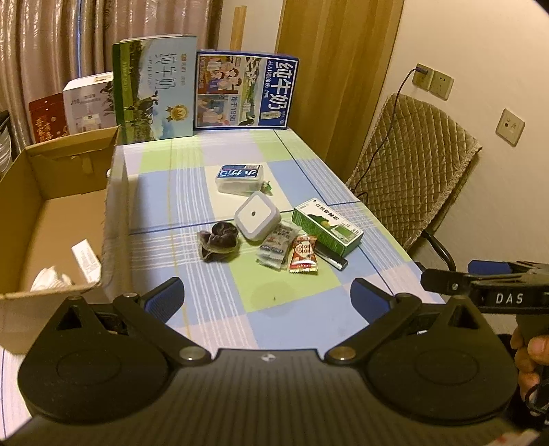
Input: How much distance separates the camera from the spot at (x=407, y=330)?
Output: roughly 73 millimeters
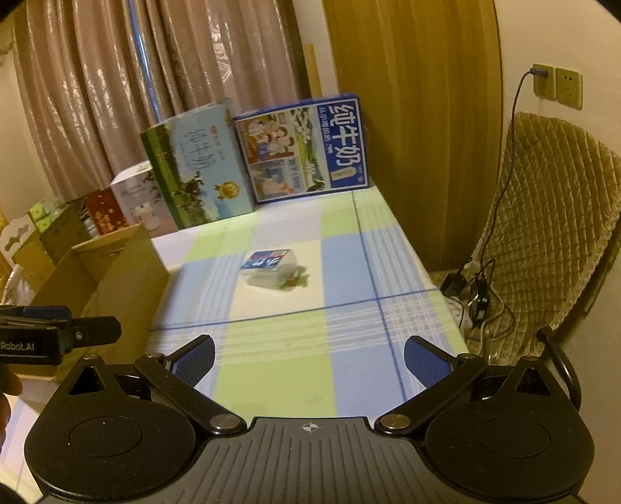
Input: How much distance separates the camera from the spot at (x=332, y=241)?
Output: roughly 533 millimeters
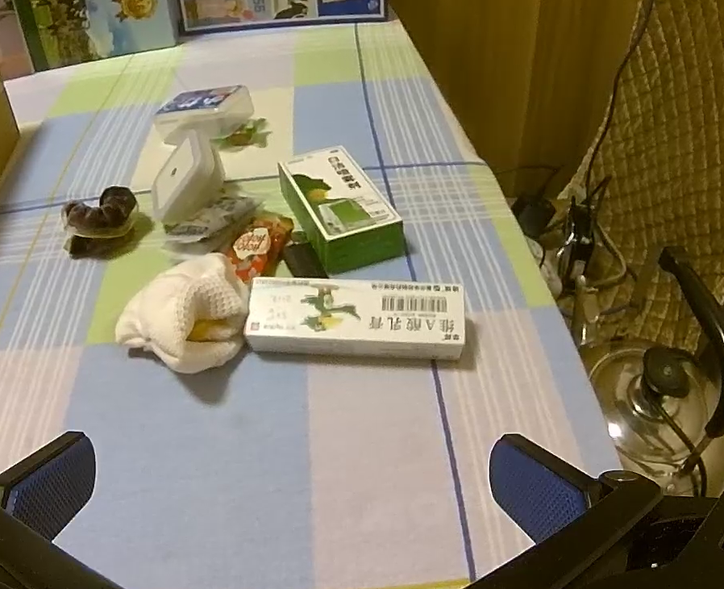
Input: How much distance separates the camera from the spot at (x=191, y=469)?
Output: roughly 309 millimeters
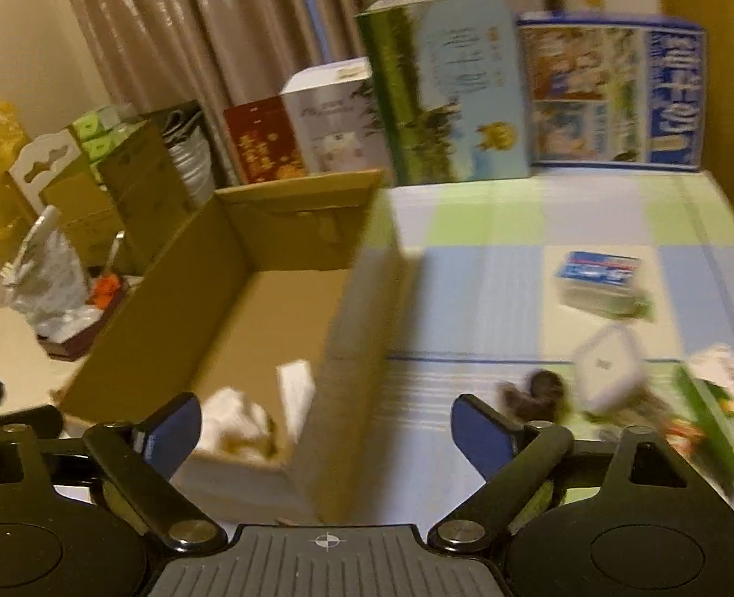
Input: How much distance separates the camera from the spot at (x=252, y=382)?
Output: roughly 455 millimeters
